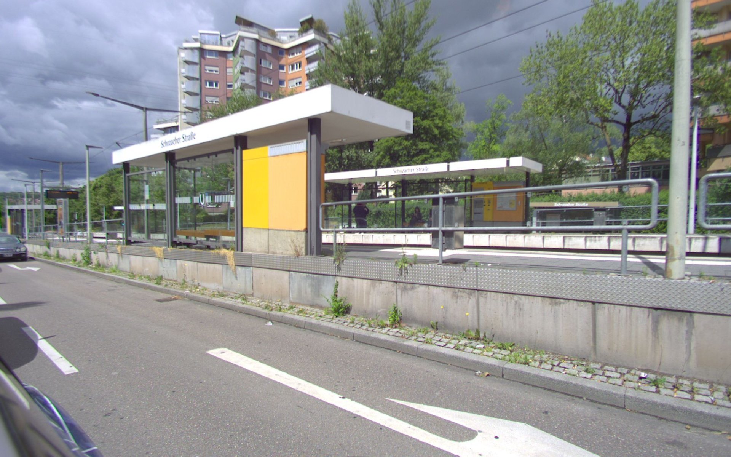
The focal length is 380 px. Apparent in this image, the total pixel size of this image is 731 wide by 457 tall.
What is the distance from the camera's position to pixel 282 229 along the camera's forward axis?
702cm

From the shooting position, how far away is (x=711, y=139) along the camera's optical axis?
109 ft

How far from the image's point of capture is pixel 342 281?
5.92 meters

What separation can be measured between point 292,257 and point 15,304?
21.0 feet

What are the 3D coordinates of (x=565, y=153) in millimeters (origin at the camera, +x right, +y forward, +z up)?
(17504, 32356, 6092)

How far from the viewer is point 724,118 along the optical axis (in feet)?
86.1

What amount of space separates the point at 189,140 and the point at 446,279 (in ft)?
23.8

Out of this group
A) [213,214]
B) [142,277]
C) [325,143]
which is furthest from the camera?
[213,214]

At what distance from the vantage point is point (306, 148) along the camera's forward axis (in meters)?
6.51

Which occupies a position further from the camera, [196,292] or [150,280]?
[150,280]

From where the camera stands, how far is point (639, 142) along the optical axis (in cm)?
2623

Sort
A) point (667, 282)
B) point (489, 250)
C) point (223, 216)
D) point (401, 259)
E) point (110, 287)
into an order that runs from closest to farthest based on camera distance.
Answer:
point (667, 282) → point (401, 259) → point (489, 250) → point (110, 287) → point (223, 216)

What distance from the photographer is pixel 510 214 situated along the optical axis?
15.0 m

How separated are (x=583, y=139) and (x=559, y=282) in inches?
1291

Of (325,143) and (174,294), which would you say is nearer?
(325,143)

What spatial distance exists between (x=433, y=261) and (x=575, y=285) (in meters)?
1.89

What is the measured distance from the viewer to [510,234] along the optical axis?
13220mm

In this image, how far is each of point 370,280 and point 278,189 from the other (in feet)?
8.70

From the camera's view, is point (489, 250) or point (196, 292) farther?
point (196, 292)

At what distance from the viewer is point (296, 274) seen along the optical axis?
22.0 feet

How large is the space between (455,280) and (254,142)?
607 cm

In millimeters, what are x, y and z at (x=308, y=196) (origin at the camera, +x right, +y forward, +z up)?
(-881, 6574, 512)

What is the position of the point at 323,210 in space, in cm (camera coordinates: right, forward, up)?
(-61, 646, 28)
